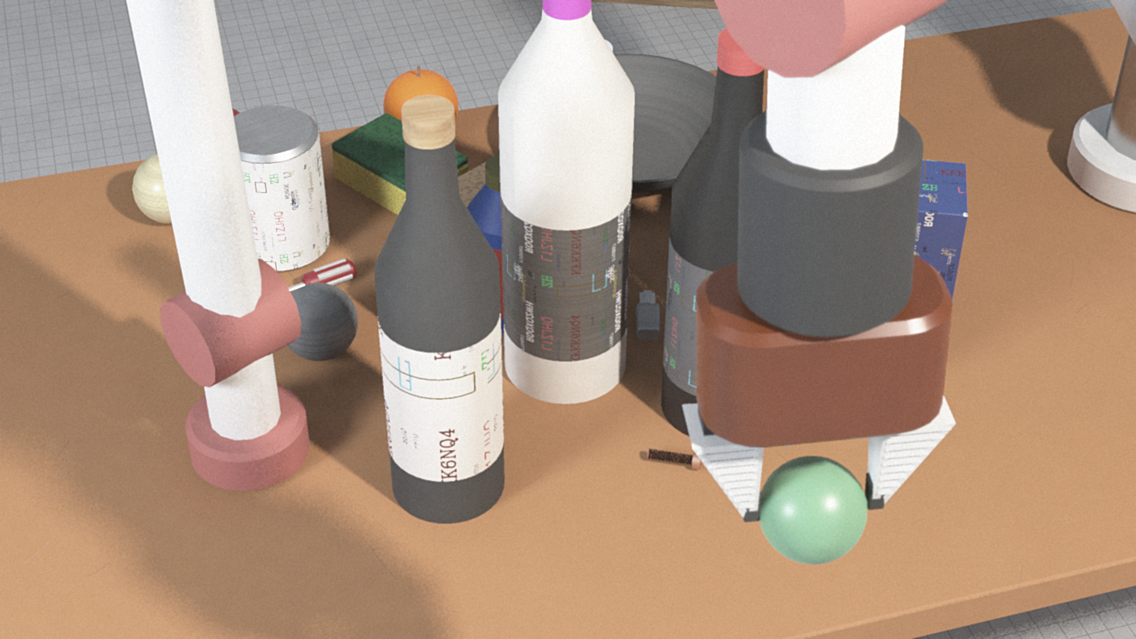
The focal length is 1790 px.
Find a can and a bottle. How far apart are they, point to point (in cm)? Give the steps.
Can: pixel (284, 185), depth ≈ 132.8 cm
Bottle: pixel (440, 334), depth ≈ 107.5 cm
Gap in the image plane ≈ 17.2 cm
Depth gap = 132.8 − 107.5 = 25.3 cm
Total distance = √(gap in the image plane² + depth gap²) = √(17.2² + 25.3²) = 30.6 cm
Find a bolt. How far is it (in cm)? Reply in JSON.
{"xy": [675, 457], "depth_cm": 121.9}
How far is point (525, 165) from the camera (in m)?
1.148
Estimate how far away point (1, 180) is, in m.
2.507
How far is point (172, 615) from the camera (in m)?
1.121
